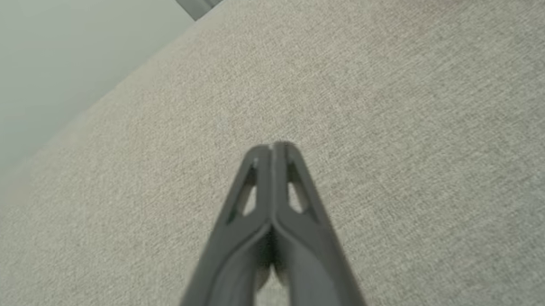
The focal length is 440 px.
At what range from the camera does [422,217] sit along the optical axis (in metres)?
0.178

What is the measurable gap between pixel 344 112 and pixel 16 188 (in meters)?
0.393

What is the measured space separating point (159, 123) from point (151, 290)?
0.138 m

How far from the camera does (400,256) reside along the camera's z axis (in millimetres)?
175

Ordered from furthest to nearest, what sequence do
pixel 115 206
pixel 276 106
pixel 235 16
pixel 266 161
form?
pixel 235 16 > pixel 115 206 > pixel 276 106 > pixel 266 161

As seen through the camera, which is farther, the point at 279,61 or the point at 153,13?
the point at 153,13

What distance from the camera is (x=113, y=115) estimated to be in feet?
1.352

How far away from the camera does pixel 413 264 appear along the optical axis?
0.171 meters

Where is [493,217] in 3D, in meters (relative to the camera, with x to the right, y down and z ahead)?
(0.080, 0.023, 0.163)

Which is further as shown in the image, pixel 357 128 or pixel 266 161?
pixel 357 128

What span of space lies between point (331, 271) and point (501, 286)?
0.353ft

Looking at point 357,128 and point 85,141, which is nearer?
point 357,128

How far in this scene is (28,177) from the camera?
0.465 meters

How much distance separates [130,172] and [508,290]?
250mm

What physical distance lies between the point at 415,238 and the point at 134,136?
24.4 cm

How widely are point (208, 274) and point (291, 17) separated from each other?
26.8cm

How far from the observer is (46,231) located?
0.349m

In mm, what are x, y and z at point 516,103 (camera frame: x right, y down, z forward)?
(99, -20, 180)

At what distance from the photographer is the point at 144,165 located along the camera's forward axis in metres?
0.314

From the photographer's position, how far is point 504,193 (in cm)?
16.5

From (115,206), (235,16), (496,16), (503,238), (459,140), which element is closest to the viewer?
(503,238)

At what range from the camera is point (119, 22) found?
0.739 m

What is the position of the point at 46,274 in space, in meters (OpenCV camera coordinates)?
(-0.158, 0.086, 0.311)
